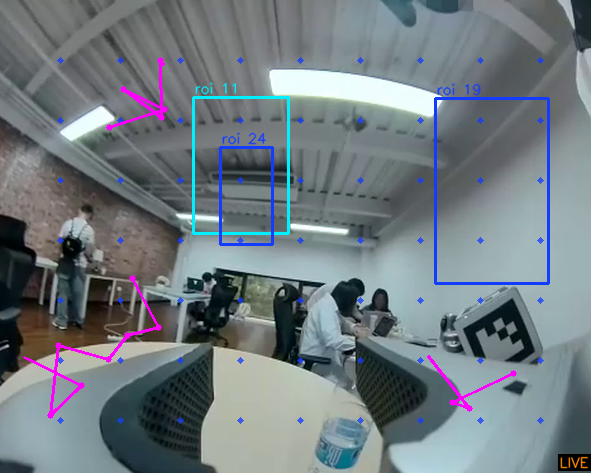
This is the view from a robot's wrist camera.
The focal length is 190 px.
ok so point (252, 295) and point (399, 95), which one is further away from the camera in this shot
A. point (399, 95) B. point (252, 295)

B.

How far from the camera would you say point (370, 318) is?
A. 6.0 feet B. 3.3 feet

A.

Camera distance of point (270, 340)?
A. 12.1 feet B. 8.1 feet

A.

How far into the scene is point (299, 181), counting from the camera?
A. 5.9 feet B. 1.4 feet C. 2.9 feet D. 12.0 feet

D.

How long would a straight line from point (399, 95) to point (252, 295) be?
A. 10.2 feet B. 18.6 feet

B.

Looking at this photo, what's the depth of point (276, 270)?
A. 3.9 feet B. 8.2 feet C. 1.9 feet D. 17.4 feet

D.

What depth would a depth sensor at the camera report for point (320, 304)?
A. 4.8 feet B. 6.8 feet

A.

